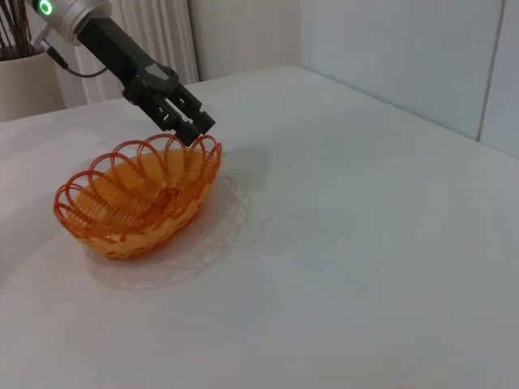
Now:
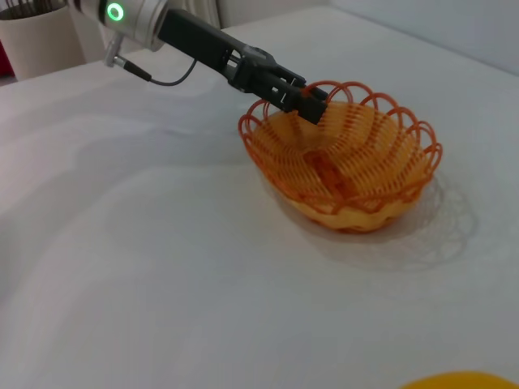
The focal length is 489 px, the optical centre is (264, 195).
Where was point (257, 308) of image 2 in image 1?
[220, 337]
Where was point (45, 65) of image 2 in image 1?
[23, 105]
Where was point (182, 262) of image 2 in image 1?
[152, 294]
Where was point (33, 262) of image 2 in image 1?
[10, 292]
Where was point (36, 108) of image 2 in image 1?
[18, 148]
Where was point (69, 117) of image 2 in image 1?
[50, 157]
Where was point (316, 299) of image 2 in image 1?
[275, 330]
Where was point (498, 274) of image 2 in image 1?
[436, 310]
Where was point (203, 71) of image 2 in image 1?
hidden
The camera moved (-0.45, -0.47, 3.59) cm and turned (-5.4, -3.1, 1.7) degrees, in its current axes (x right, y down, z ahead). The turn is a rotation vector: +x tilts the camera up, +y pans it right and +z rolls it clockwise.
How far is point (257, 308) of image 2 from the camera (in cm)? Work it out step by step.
In image 1: (220, 337)
Lens distortion: small
With the camera's turn undone = (220, 337) rotated by (5.4, 3.1, -1.7) degrees = (251, 289)
Disparity in y = 289 - 308 = -19 px
Pixels from centre = 289 - 195 = 94 px
Depth = (focal length × move down - pixels from centre × move ahead) / disparity = (489 × (-0.47) - 94 × 3.59) / (-19) = (-229.83 - 337.46) / (-19) = -567.29 / (-19) = 29.9 cm
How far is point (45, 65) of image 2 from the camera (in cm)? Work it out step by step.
In image 1: (23, 105)
Lens distortion: small
With the camera's turn undone = (23, 105) rotated by (5.4, 3.1, -1.7) degrees = (47, 66)
Disparity in x = 47 - 45 = 2 px, too small to triangulate
Depth by eye ≈ 169.9 cm
